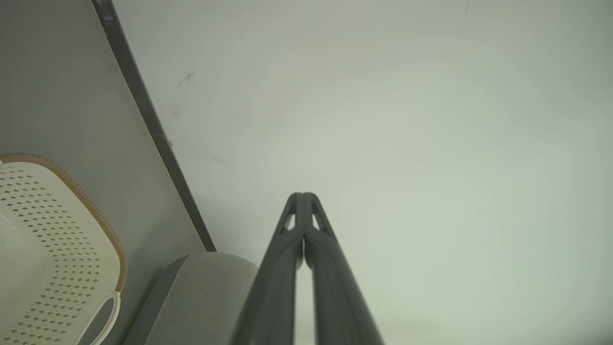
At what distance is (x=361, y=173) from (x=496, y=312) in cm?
125.1

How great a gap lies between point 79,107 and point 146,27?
0.873 ft

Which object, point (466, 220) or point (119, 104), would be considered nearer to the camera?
point (119, 104)

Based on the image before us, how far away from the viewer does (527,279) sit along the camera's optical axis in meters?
1.098

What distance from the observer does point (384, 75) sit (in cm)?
65.3

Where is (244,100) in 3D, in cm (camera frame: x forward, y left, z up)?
(68.9, 18.7, 24.6)

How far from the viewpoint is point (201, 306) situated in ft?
2.128

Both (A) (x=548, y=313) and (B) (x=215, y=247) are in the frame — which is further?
(A) (x=548, y=313)

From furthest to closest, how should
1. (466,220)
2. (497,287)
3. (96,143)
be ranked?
(497,287)
(466,220)
(96,143)

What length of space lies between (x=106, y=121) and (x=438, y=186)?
106.3 cm

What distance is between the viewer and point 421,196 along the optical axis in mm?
855

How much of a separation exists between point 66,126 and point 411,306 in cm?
156.0

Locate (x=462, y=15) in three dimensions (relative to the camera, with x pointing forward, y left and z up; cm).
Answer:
(57.5, -40.5, 43.6)

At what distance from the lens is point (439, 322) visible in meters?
1.310

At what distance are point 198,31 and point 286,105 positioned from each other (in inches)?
11.72

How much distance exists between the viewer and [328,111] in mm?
706

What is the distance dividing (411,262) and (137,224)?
3.578 feet

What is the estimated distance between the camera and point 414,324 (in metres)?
1.327

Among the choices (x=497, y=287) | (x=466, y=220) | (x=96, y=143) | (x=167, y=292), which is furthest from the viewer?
(x=497, y=287)

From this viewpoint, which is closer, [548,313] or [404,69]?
[404,69]

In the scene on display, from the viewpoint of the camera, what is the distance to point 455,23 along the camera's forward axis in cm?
58.5

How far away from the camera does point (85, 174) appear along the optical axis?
544 millimetres

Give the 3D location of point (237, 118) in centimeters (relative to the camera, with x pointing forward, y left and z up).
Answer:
(71.7, 21.5, 20.1)
